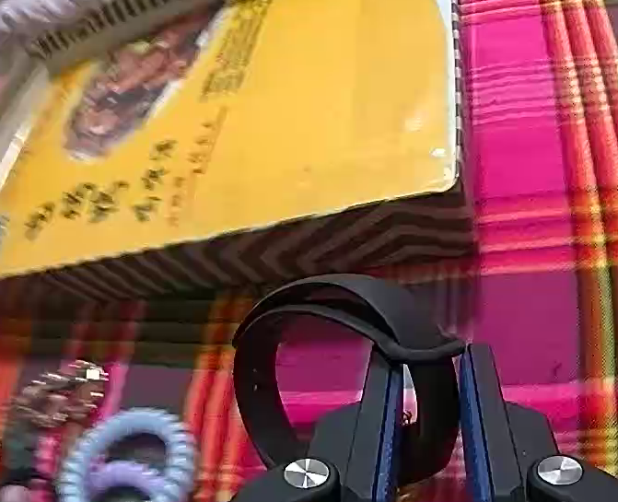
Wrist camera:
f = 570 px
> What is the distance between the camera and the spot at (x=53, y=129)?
Roughly 352 mm.
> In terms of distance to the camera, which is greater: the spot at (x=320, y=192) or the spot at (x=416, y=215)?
The spot at (x=320, y=192).
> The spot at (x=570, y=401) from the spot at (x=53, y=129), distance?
Roughly 347 mm.
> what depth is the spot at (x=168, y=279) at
Roughly 209 mm.
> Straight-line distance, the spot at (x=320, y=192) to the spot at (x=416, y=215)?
Roughly 64 mm.
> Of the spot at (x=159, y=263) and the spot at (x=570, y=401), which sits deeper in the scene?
The spot at (x=159, y=263).
